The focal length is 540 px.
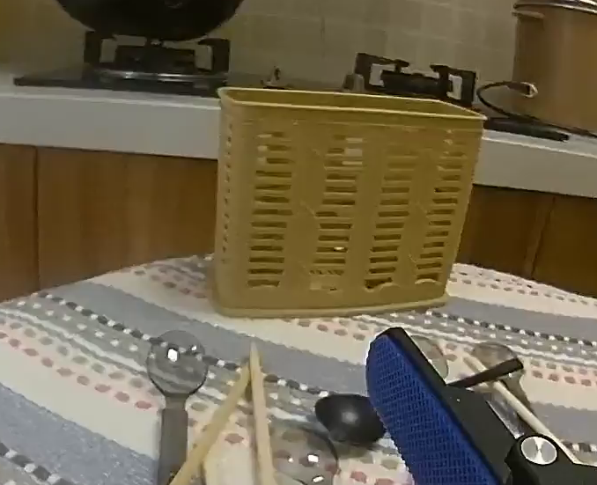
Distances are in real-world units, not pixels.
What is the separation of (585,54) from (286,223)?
0.77 metres

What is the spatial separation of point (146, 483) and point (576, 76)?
3.030ft

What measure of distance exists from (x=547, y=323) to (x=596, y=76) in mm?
636

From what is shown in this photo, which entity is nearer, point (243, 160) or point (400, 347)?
point (400, 347)

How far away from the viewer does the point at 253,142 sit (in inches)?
12.55

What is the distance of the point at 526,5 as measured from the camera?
2.888ft

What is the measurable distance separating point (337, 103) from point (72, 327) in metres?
0.24

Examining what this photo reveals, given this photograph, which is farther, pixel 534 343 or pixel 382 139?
pixel 534 343

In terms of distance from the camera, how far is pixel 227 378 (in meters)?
0.30

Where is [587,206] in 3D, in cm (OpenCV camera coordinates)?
(38.2, -3.5, 63.1)

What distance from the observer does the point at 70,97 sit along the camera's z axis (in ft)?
1.57

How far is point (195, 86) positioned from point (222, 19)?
17.8cm

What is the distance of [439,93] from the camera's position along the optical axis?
31.34 inches

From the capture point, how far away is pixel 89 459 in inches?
8.78

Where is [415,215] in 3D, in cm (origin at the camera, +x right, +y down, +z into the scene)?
(8.2, -1.7, 37.1)

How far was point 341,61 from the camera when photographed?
1084mm

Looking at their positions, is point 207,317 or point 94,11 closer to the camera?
point 207,317

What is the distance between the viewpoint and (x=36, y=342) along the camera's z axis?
0.29 meters

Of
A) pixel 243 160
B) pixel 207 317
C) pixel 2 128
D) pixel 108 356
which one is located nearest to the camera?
pixel 108 356

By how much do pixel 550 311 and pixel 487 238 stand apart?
0.21 m

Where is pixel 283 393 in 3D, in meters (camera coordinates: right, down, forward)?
(-0.005, 0.084, 0.296)

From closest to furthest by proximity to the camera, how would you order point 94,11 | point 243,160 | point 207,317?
1. point 243,160
2. point 207,317
3. point 94,11

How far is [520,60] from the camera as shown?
93.4 cm
